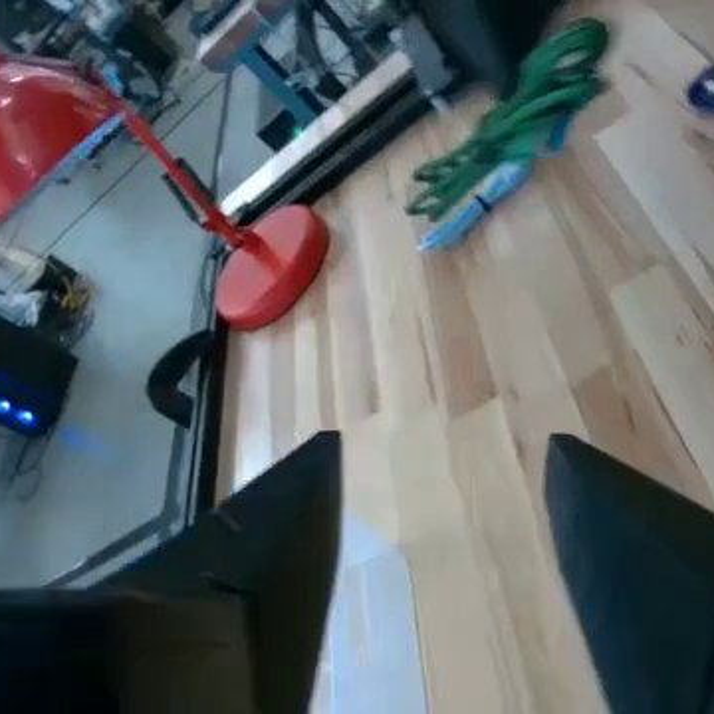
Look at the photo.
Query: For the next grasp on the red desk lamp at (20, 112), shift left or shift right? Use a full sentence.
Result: Relative to the gripper, the red desk lamp at (20, 112) is on the left.
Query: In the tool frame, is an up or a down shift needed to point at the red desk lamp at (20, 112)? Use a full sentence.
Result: To aim directly at the red desk lamp at (20, 112), the end effector must shift, in its own frame, up.
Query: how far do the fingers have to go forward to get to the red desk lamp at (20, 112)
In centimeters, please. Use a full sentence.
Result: Only counting the approach direction, the red desk lamp at (20, 112) is forward of the fingertip plane by 32.0 cm.
